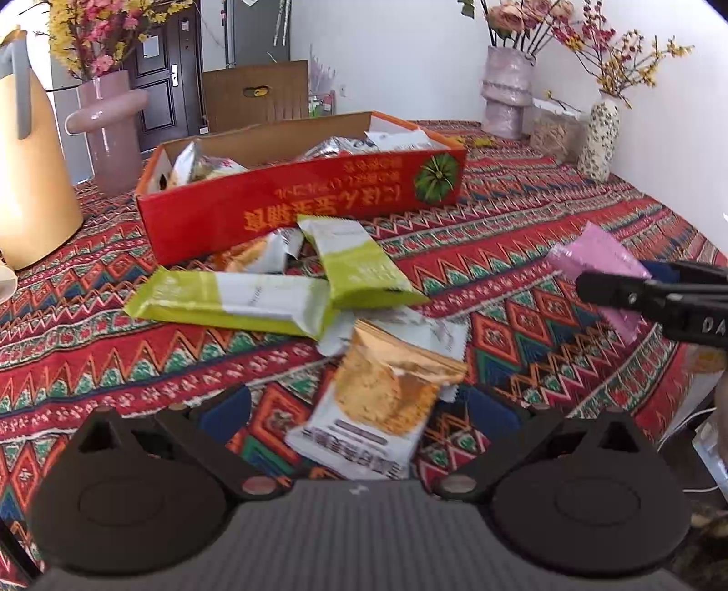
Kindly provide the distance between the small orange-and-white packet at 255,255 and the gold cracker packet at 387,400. 153 mm
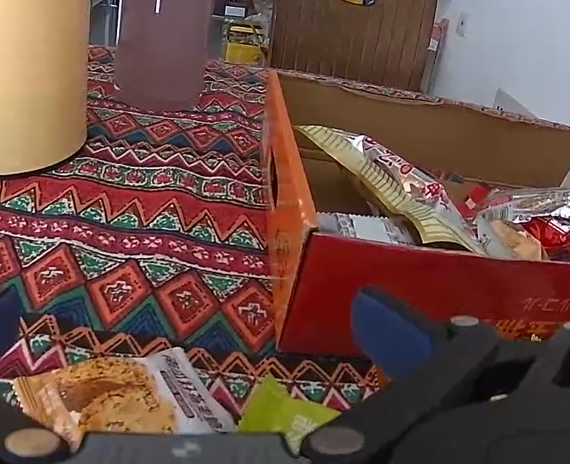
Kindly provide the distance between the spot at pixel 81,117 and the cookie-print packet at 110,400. 245 mm
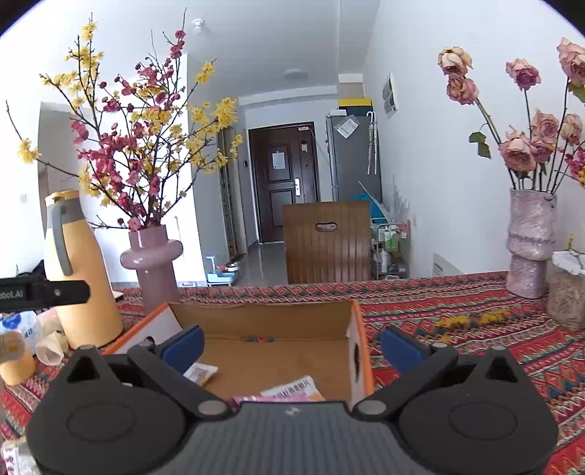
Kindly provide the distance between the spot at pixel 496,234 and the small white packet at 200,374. 996 mm
